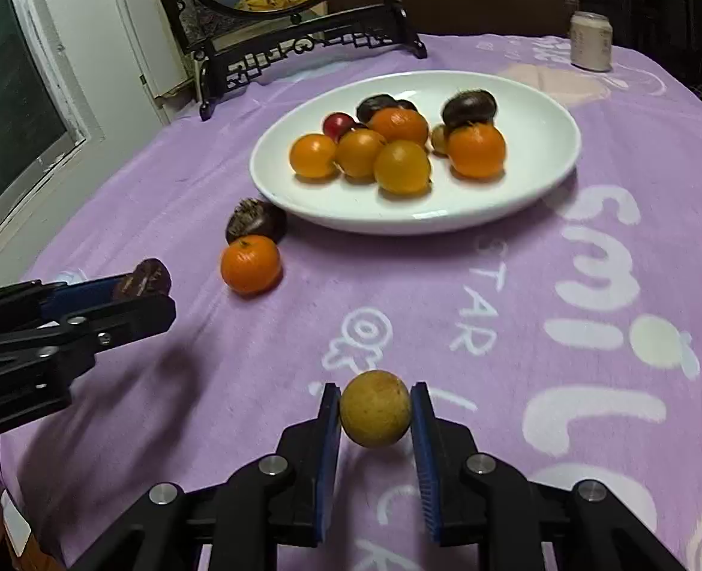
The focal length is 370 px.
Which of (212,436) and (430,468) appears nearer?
(430,468)

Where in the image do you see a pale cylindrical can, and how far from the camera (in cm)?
(591, 40), 35.2 cm

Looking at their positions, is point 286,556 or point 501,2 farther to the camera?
point 501,2

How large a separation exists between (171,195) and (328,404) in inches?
13.10

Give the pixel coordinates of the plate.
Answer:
(551, 162)

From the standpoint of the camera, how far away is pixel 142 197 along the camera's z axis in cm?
37.7

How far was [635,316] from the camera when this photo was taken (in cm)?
14.5

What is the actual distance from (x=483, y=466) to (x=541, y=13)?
1309mm

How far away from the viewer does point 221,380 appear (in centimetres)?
18.4

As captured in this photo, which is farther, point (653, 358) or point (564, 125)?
point (564, 125)

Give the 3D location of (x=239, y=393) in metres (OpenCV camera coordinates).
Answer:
(-0.057, 0.054, 0.176)

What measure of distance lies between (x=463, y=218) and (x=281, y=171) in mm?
163

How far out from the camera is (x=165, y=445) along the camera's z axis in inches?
6.41

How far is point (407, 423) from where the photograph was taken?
10.8 centimetres

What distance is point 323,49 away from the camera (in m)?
0.561

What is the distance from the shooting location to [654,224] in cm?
17.7

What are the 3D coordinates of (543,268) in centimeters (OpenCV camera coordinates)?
(10.4, -1.0, 18.2)

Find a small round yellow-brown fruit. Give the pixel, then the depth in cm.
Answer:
[375,408], 10.5 cm

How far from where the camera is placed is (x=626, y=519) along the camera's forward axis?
0.154ft

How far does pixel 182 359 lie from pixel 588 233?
9.99 inches
